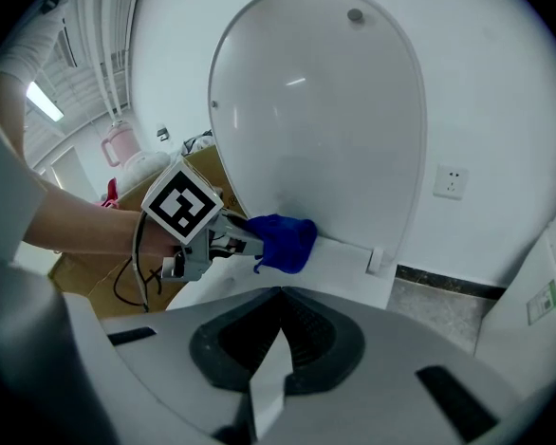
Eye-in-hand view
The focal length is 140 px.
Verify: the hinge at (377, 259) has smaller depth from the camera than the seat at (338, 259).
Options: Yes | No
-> Yes
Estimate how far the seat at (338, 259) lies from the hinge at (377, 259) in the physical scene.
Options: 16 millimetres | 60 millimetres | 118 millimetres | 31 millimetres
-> 60 millimetres
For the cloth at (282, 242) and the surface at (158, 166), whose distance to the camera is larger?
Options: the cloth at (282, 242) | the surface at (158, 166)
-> the surface at (158, 166)
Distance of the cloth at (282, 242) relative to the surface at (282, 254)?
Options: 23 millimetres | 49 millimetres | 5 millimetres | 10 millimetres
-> 23 millimetres
